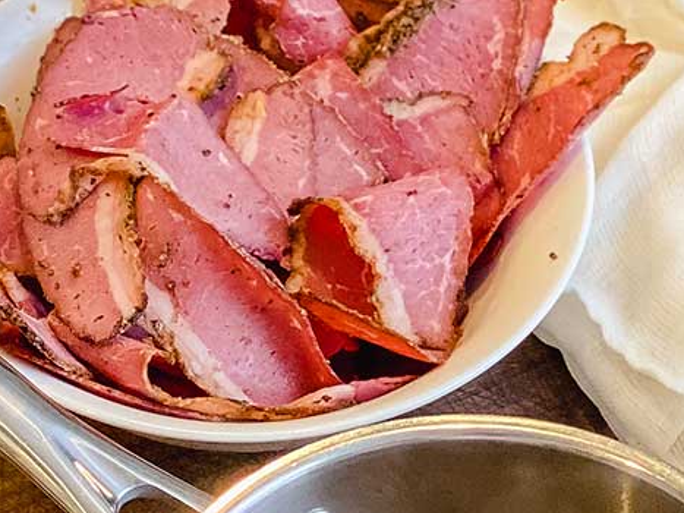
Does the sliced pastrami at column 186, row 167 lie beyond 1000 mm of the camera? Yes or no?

No

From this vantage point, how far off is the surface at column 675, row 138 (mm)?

674 mm

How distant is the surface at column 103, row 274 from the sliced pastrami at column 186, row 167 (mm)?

43 mm

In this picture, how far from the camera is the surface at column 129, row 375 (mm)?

574 mm

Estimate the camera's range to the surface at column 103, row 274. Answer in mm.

578 mm

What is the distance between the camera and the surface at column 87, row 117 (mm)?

612 mm

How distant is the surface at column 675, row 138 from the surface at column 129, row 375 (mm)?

204 mm

